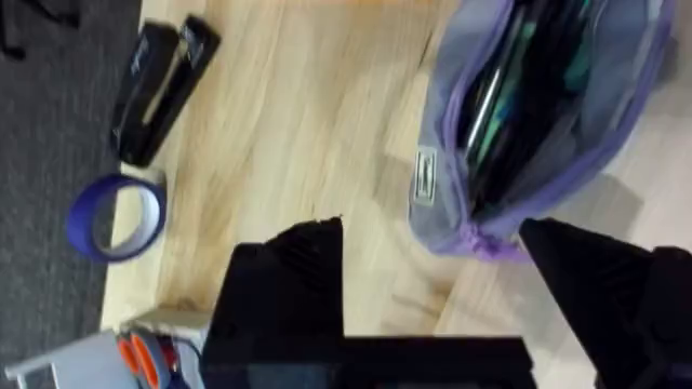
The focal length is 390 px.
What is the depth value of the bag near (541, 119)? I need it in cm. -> It's 25.5 cm away.
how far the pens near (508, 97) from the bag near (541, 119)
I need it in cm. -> Approximately 2.6 cm.
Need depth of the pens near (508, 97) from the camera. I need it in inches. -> 9.9 in.
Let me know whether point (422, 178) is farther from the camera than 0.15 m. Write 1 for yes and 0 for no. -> 1
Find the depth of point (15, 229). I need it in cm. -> The depth is 217.8 cm.
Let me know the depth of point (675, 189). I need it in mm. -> 263 mm.
